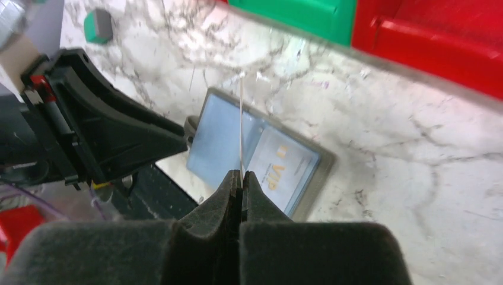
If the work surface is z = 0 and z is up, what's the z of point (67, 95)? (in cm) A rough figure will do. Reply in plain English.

It's 14 centimeters up.

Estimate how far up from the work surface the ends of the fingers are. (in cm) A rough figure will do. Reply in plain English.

I'd estimate 10 centimeters.

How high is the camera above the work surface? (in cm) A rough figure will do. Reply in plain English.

The camera is at 22 centimeters.

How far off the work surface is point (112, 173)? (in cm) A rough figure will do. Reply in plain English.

Its height is 10 centimeters.

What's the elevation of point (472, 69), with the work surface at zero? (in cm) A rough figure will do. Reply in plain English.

It's 4 centimeters up.

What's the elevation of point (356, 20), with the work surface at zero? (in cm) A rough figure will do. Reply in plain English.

Its height is 5 centimeters.

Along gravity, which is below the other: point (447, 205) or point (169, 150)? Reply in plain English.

Point (447, 205) is lower.

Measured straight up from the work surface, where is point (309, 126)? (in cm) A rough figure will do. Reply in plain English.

It's 0 centimeters up.

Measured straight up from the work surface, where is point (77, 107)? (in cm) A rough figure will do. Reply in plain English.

It's 14 centimeters up.

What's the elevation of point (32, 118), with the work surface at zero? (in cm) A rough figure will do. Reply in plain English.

It's 16 centimeters up.

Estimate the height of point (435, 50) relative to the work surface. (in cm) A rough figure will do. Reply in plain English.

Its height is 4 centimeters.

